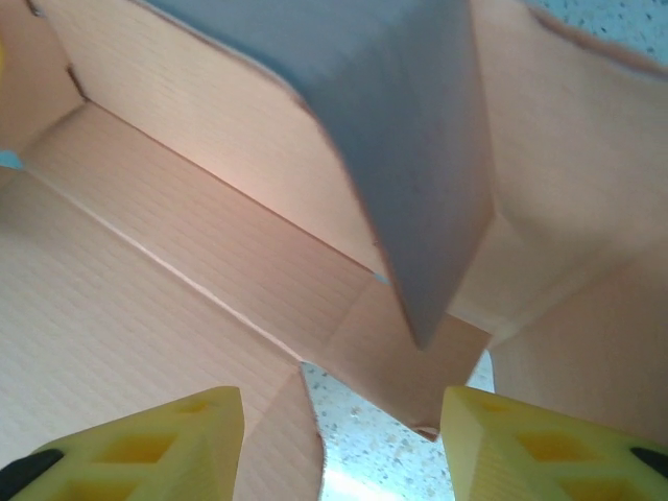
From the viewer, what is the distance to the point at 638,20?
170 millimetres

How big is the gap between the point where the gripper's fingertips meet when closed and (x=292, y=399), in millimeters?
42

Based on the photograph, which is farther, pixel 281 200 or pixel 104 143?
pixel 104 143

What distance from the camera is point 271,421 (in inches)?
5.04

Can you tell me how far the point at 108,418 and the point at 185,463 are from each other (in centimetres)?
8.7

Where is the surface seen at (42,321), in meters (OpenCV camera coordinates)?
(-0.101, 0.023, 0.140)

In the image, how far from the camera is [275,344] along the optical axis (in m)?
0.138

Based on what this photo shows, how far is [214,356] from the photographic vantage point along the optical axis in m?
0.137

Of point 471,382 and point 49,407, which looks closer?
point 49,407

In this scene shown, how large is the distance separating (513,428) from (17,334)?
6.13 inches

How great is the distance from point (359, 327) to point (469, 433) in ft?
0.214

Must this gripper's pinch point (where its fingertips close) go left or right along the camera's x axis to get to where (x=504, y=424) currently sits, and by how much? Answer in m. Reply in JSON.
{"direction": "right", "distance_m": 0.028}

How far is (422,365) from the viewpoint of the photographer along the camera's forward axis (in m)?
0.133

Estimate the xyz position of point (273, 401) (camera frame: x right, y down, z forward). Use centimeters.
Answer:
(-2.0, 4.7, 13.1)

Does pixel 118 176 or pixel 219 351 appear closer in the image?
pixel 219 351

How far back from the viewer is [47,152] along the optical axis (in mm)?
165

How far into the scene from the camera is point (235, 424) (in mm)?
88

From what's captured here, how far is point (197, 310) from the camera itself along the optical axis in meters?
0.142

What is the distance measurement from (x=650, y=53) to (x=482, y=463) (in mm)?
188

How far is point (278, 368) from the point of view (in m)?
0.135

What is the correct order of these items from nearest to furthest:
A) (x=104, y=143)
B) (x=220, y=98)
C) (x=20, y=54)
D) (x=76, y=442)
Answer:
(x=76, y=442) < (x=220, y=98) < (x=20, y=54) < (x=104, y=143)

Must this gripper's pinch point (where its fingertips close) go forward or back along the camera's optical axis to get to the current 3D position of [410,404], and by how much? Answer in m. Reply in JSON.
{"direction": "forward", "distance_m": 0.036}

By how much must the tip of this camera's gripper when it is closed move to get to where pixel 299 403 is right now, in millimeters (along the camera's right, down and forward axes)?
(-13, 13, 37)

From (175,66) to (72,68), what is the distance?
0.072 meters

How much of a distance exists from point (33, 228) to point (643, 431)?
19.1cm

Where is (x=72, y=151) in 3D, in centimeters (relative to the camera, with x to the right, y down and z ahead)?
(-10.7, -4.2, 16.5)

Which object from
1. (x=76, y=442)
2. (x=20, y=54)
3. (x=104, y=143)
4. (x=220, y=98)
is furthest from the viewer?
(x=104, y=143)
